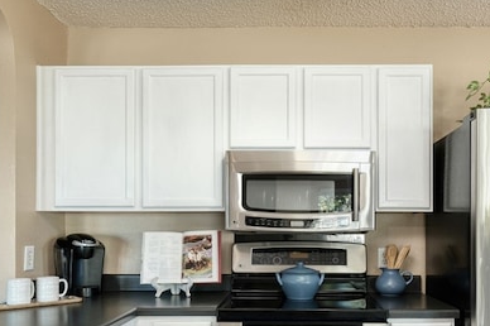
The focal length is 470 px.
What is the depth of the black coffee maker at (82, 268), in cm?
249.2
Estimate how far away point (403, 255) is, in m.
2.594
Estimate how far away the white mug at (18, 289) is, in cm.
209.8
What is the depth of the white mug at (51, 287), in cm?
218.8
